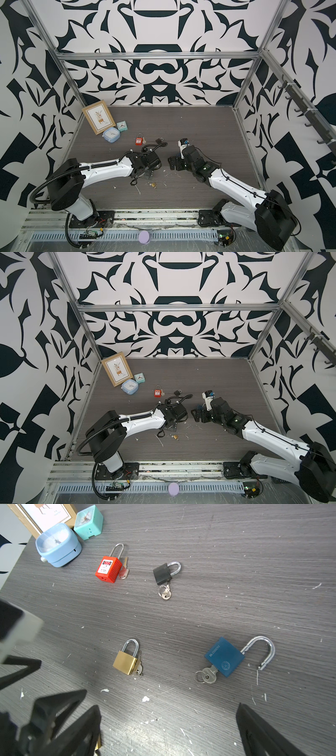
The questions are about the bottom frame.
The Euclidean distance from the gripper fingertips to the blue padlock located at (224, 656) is 113 mm.
